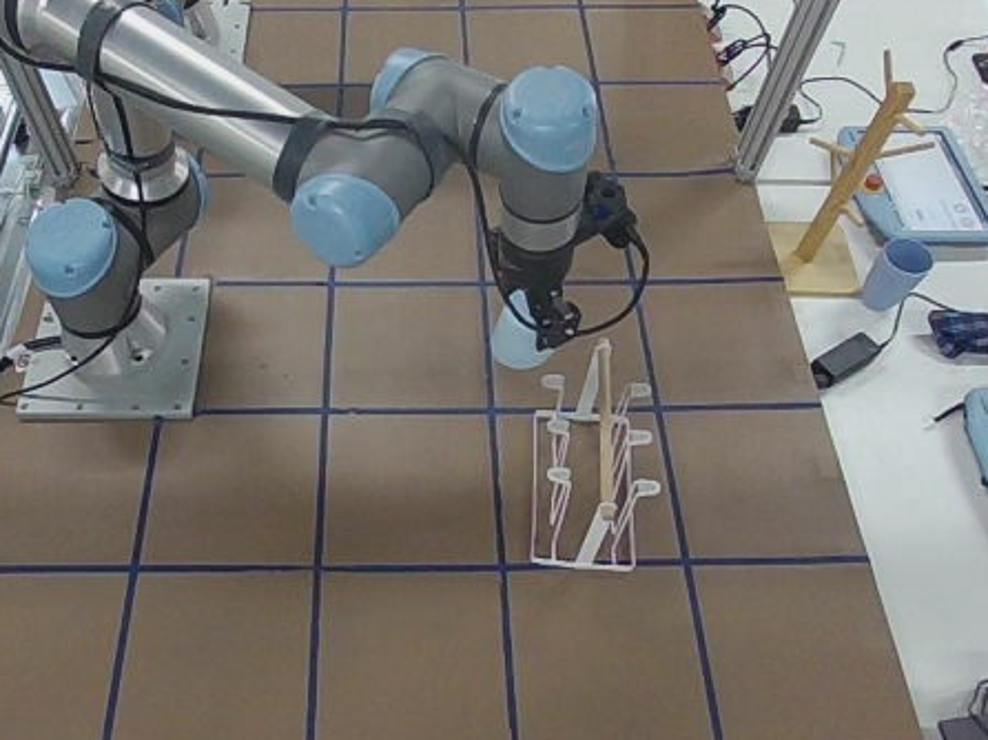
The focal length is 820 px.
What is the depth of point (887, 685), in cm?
98.1
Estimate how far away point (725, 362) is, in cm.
121.9
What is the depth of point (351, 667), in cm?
99.9
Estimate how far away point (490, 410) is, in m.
1.181
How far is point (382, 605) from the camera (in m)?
1.038
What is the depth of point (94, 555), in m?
1.073
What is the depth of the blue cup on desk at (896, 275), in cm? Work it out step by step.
Physical size ≈ 11.9 cm
Edges: (876, 308), (916, 242)
Size in the image = √((916 − 876)² + (308 − 242)²) = 77 px
Depth = focal length × physical size ÷ size in the image = 820 × 11.9 ÷ 77 = 126.7 cm
